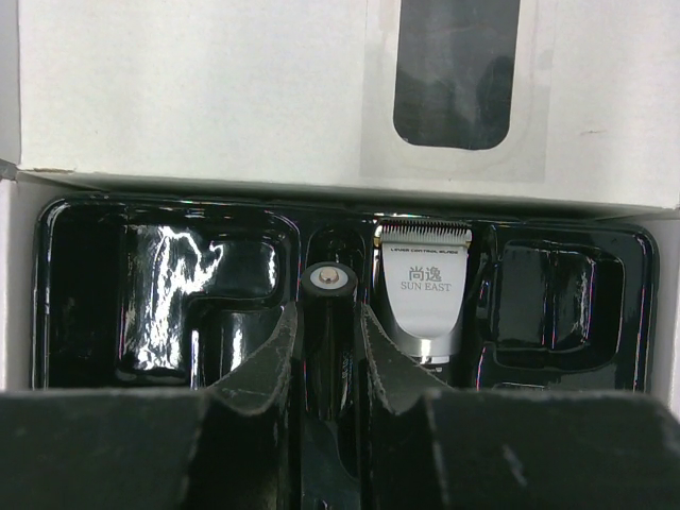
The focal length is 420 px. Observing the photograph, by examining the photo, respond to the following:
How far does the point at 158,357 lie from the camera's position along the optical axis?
0.640ft

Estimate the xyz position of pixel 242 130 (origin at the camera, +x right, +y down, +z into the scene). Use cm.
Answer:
(-3.6, -4.7, 15.5)

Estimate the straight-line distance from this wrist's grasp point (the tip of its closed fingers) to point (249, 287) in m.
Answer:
0.060

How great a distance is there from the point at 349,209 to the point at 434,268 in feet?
0.147

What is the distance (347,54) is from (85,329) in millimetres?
161

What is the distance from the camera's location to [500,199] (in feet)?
0.533

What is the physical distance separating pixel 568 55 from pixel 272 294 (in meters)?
0.155

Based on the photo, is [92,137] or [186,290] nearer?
[92,137]

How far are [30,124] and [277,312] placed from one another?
0.122 m

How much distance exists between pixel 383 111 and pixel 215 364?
0.135 metres

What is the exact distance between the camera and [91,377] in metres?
0.185

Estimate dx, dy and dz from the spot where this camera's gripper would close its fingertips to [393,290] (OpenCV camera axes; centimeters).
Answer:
(2.6, -0.6, 2.9)

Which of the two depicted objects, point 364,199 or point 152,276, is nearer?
point 364,199

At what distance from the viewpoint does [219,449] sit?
0.145 feet

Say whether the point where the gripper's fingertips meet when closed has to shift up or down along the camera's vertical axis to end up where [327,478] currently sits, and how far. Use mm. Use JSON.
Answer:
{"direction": "down", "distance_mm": 73}

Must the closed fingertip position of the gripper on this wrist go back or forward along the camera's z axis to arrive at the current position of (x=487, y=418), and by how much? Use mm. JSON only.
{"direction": "back", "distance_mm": 114}

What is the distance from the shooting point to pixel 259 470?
0.061m

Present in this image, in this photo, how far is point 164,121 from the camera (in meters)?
0.154

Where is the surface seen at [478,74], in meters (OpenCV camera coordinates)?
(0.053, -0.068, 0.155)

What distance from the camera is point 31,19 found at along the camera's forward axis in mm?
151

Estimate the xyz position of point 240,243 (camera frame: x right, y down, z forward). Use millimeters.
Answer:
(-45, -6, 193)

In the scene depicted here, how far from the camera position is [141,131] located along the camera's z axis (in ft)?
0.507

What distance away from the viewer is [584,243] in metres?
0.170

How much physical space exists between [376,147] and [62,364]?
15.8cm
